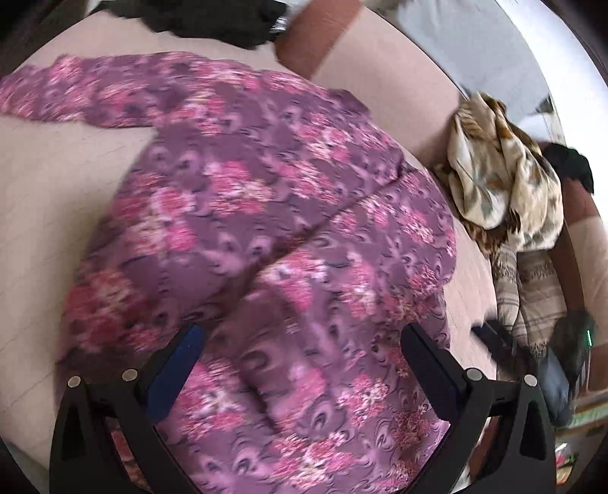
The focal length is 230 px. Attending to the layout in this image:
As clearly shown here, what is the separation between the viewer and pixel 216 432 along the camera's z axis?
0.372ft

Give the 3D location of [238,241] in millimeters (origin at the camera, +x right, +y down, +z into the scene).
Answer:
(-48, -11, 175)

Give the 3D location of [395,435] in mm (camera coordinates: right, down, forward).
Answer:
(99, 192, 181)

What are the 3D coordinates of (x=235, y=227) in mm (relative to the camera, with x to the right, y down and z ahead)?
(-52, -22, 178)

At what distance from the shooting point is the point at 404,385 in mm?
212

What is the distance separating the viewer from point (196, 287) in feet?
0.480

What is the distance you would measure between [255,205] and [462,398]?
19.0cm

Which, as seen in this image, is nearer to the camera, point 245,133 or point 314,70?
point 245,133

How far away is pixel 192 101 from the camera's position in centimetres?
15.7

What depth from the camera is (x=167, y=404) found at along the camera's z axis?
0.211ft

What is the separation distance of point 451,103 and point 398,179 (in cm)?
33.9

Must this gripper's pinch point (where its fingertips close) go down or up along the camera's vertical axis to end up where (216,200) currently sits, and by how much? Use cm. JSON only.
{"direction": "up", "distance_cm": 7.8}

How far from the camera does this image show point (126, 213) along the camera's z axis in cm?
11.9

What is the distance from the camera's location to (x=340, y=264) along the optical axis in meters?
0.211

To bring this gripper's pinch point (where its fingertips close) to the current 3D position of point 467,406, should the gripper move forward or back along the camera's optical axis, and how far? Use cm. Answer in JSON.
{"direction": "back", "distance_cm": 8.4}

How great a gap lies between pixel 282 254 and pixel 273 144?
11.9cm

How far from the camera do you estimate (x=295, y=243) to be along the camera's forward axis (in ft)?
0.651

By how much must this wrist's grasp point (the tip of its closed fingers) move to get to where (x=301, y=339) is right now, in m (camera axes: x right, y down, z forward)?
(0.000, 0.025, 0.030)

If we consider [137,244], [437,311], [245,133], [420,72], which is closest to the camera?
[137,244]

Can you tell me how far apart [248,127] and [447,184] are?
1.651ft

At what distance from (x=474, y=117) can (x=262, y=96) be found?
0.516 meters

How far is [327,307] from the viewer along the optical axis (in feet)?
0.626

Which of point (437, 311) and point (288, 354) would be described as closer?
point (288, 354)

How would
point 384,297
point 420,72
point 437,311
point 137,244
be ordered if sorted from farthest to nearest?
point 420,72 → point 437,311 → point 384,297 → point 137,244

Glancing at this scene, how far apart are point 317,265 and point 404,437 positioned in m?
0.223

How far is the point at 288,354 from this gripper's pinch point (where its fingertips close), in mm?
39

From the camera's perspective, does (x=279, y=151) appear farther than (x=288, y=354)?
Yes
